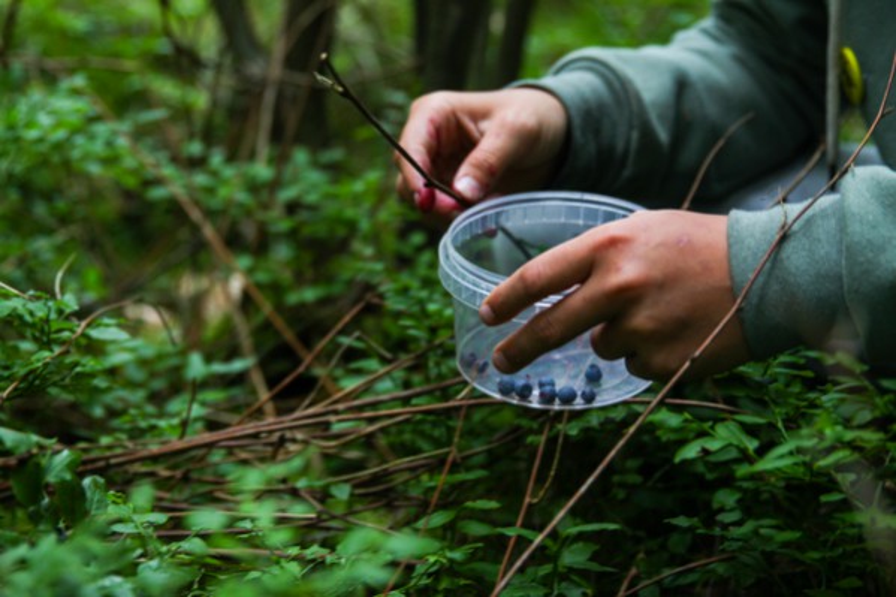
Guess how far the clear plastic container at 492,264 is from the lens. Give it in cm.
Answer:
77.5 cm.
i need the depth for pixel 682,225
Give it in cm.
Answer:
60.0 cm.
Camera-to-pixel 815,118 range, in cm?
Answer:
86.3 cm.
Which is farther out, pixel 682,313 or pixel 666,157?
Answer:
Pixel 666,157.
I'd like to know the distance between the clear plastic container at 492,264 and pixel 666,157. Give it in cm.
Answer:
13.2 cm.
